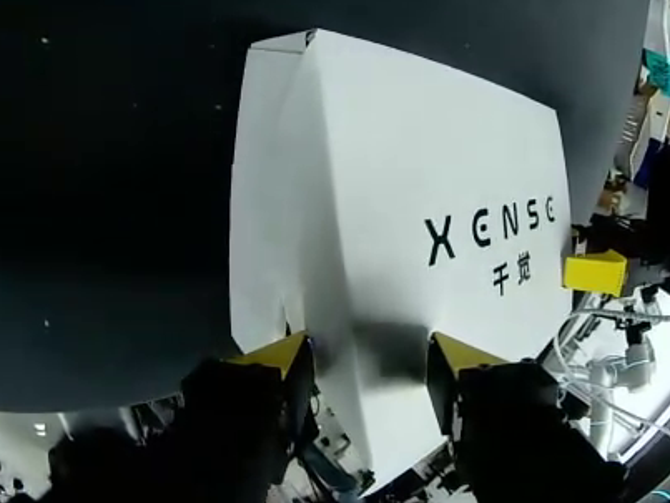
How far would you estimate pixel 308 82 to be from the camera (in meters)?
0.085

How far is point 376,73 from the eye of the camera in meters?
0.091

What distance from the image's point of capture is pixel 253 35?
11.2cm

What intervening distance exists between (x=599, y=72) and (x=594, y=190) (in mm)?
237

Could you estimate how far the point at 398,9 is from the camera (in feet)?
0.441

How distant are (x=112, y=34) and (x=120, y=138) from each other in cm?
3.8

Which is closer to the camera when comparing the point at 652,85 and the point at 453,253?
the point at 453,253

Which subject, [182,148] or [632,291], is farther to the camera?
[632,291]

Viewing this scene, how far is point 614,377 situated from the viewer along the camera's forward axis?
0.969 m

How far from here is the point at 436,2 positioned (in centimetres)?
14.2

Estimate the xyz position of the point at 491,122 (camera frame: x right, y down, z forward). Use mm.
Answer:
(64, -53, 127)

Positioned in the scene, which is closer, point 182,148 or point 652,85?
point 182,148

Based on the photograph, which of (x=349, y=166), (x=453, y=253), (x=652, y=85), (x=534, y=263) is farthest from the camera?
(x=652, y=85)

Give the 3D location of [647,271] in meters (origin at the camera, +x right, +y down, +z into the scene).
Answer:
(0.194, 0.020, 0.156)

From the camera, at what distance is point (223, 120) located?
12.5 cm

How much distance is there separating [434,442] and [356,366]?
0.060 meters

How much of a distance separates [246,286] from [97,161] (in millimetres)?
78

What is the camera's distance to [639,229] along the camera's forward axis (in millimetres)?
205

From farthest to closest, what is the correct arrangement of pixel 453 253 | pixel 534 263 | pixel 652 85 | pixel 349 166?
pixel 652 85 → pixel 534 263 → pixel 453 253 → pixel 349 166

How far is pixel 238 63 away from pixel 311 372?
4.42 inches

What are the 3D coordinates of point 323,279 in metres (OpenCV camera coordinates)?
(-0.003, 0.008, 0.096)

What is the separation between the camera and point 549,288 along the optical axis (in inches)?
7.04

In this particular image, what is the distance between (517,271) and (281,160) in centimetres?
11.6
